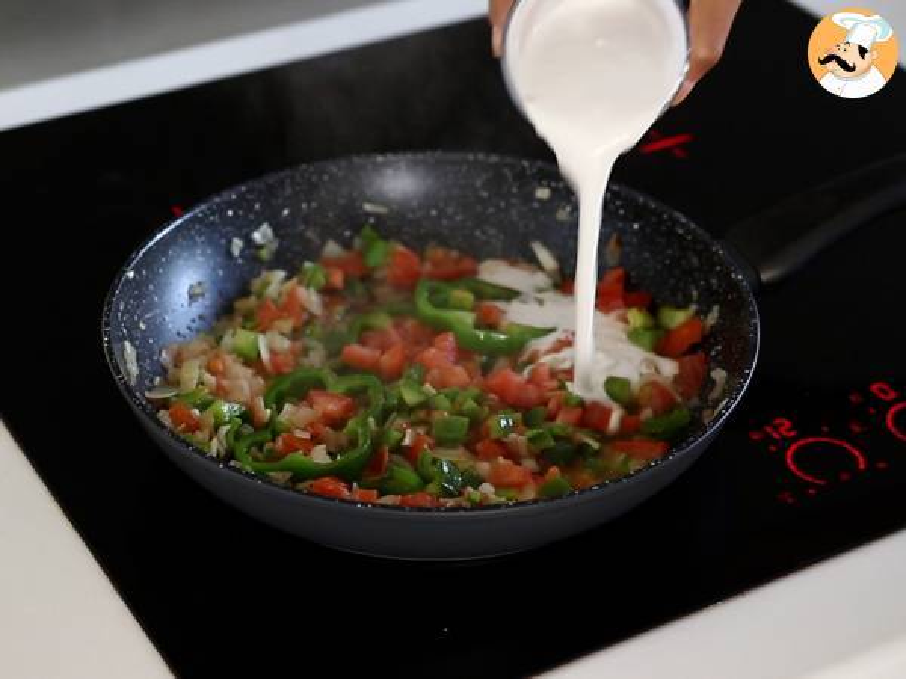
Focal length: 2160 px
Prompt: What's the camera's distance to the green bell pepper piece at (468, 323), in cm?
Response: 102.3 centimeters.

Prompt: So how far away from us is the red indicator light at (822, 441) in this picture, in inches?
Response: 37.7 inches.

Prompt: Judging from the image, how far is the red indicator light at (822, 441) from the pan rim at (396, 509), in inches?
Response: 8.7 inches.

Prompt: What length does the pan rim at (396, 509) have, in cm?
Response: 26.6 centimeters.

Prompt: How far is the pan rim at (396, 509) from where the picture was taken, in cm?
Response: 84.0 centimeters.

